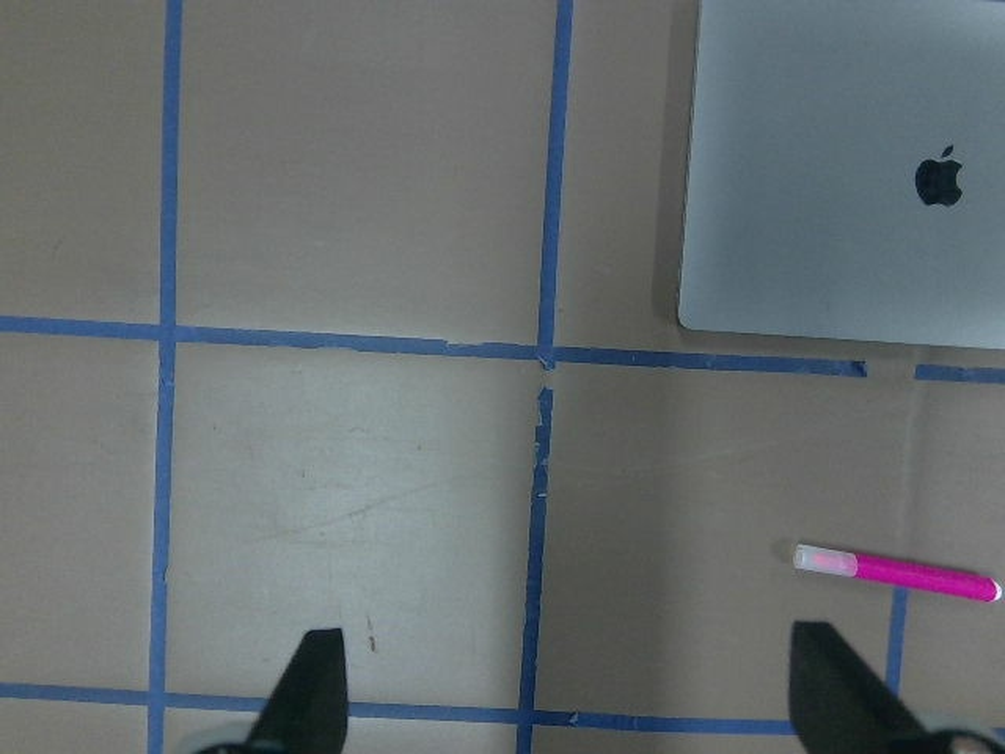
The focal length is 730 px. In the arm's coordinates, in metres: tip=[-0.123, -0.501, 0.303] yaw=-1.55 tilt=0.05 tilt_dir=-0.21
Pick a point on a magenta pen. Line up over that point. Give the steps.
Magenta pen: pixel (895, 572)
Going straight down, the gripper lands at: (521, 442)
Error right in the image ~ 0.238 m
Error up in the image ~ -0.084 m
Image right, in the arm's axes = (cos(yaw), sin(yaw)) = (cos(-1.55), sin(-1.55)) = (0.021, -1.000)
Image up, in the arm's axes = (-sin(yaw), cos(yaw)) = (1.000, 0.021)
Move = error right * image right + error up * image up = 0.238 * (0.021, -1.000) + (-0.084) * (1.000, 0.021) = (-0.079, -0.240) m
Target = tip + move = (-0.123, -0.501) + (-0.079, -0.240) = (-0.202, -0.741) m
Distance to move = sqrt((-0.079)**2 + (-0.240)**2) = 0.253 m
Lined up already (within 0.02 m)? 0.253 >= 0.02, so no
